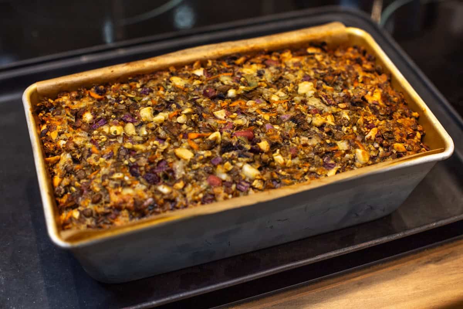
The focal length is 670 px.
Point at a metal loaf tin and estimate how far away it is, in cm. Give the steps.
Location: (246, 211)
Edge pixels: (45, 217), (450, 143)
Apparent span = sqrt((450 - 45)**2 + (217 - 143)**2) = 412 px
True span ~ 22.6 cm
Depth = focal length * true span / apparent span = 670 * 22.6 / 412 = 36.8 cm
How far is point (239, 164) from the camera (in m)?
0.365
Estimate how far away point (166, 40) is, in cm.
49.1
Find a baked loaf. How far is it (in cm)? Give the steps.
Location: (219, 132)
Edge pixels: (46, 160), (405, 102)
Apparent span = sqrt((405 - 46)**2 + (160 - 102)**2) = 364 px
True span ~ 20.9 cm
Depth = focal length * true span / apparent span = 670 * 20.9 / 364 = 38.5 cm
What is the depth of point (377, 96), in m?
0.405
